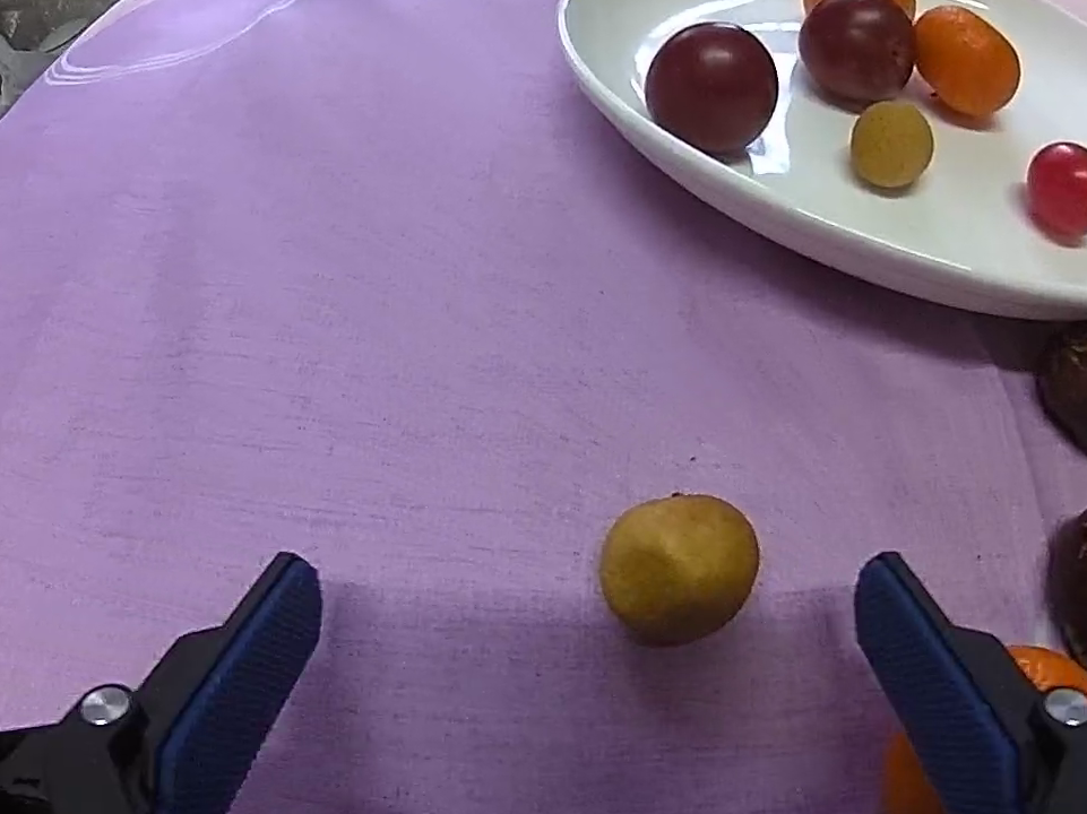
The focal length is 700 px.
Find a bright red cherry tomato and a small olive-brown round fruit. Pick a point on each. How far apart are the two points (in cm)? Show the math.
Bright red cherry tomato: pixel (1069, 188), depth ≈ 16.7 cm
Small olive-brown round fruit: pixel (680, 560), depth ≈ 11.2 cm
Gap in the image plane ≈ 15.5 cm
Depth gap = 16.7 - 11.2 = 5.5 cm
Total distance = √(gap in the image plane² + depth gap²) = √(15.5² + 5.5²) = 16.4 cm
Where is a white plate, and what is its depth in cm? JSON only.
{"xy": [963, 243], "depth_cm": 17.8}
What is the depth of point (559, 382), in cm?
15.8
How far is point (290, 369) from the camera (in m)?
0.16
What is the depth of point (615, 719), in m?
0.12
